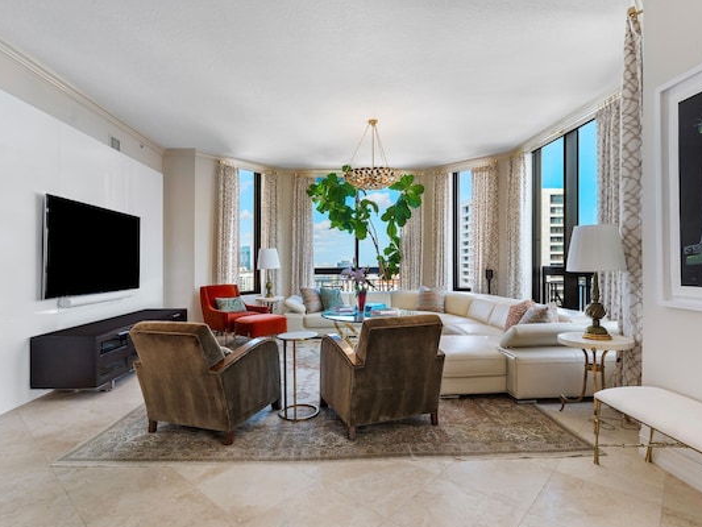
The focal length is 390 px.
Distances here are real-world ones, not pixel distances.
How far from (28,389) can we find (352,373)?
281 centimetres

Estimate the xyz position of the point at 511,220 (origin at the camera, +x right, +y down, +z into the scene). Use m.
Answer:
(2.42, -0.64, 5.89)

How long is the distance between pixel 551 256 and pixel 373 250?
3157 mm

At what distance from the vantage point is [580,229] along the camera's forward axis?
9.52 ft

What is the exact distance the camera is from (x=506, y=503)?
187 centimetres

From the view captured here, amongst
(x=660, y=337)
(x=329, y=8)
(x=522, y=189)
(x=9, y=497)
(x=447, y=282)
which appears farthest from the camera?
(x=447, y=282)

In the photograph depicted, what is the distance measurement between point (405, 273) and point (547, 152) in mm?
3024

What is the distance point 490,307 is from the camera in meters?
5.36

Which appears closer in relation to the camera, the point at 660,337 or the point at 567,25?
the point at 660,337

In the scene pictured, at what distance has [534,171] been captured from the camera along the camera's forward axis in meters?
5.78

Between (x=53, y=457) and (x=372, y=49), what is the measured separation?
12.0 feet

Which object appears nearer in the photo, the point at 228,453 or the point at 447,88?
the point at 228,453

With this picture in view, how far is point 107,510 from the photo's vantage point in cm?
182

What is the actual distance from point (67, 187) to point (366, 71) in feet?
9.74

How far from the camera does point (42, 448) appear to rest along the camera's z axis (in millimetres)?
2451

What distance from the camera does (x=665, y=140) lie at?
7.30ft

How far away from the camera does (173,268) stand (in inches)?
238

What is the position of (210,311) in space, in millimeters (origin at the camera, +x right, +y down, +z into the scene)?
(-2056, 704, 5673)

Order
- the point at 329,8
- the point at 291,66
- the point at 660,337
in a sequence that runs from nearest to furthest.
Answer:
the point at 660,337, the point at 329,8, the point at 291,66

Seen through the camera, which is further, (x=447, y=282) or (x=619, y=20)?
(x=447, y=282)

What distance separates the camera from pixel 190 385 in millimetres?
2494

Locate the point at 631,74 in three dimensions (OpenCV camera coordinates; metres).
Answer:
(2.02, -1.36, 2.83)

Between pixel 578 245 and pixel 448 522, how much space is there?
6.97ft
